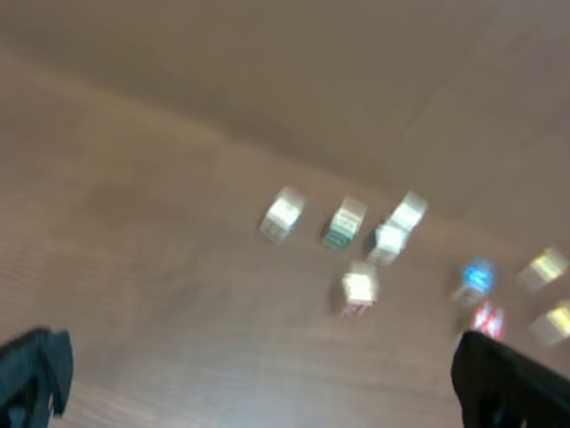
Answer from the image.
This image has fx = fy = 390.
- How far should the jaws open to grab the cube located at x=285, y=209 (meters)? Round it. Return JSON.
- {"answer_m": 0.03}
